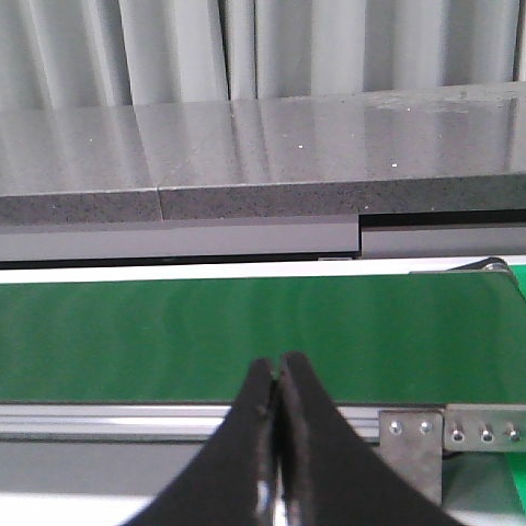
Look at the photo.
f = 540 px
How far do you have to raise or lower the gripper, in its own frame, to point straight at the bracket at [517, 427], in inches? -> down 4.5 inches
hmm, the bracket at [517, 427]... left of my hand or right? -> right
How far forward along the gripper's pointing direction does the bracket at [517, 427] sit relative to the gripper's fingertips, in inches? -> 5.3 inches
